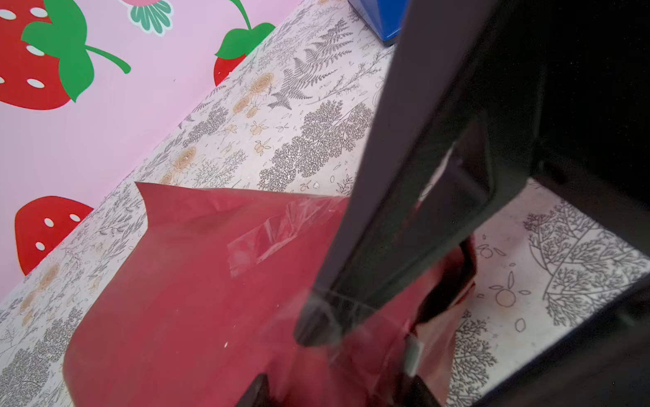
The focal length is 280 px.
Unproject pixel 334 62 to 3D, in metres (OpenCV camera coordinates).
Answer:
(0.013, -0.158, 0.353)

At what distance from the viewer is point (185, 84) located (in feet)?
1.653

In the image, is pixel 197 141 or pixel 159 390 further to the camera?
pixel 197 141

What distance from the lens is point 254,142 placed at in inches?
13.54

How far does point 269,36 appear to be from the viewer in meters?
0.501

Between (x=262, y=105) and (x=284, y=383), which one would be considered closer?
(x=284, y=383)

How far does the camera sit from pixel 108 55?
0.443 meters

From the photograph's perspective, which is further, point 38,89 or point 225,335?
point 38,89

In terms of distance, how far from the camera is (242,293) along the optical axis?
11.9 cm

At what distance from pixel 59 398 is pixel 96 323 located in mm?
209

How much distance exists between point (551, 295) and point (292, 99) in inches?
12.43

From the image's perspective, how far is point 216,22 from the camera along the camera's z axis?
1.615 feet

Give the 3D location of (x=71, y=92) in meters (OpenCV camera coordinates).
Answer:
(-0.366, -0.148, 0.439)

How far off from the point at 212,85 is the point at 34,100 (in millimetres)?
236

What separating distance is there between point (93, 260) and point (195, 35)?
0.354 m

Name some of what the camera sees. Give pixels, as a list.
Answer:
- clear tape strip [273,236]

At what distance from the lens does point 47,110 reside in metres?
0.432

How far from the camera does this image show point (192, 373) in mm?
109
